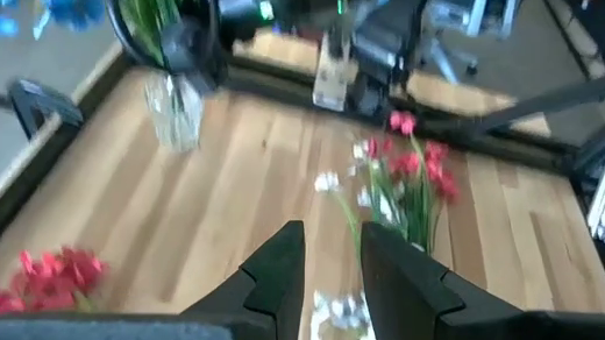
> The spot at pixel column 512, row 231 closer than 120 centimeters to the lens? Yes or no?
yes
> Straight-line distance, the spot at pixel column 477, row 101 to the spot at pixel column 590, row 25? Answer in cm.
around 286.6 centimeters
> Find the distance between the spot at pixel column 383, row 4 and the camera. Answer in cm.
around 47.6 centimeters
